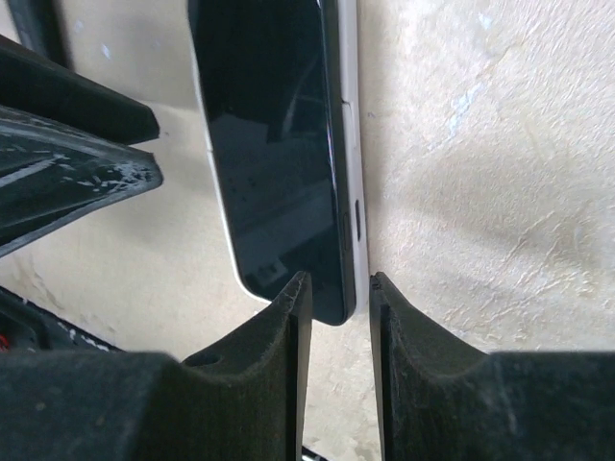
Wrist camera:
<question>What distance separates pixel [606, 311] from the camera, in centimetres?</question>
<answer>14.8 centimetres</answer>
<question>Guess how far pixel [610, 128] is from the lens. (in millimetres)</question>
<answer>127 millimetres</answer>
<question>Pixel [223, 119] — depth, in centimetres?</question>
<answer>18.9 centimetres</answer>
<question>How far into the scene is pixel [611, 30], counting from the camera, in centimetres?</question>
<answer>11.8 centimetres</answer>
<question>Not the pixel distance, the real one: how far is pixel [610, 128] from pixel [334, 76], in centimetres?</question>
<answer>9.6 centimetres</answer>
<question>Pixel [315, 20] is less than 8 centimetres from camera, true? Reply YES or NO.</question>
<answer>NO</answer>
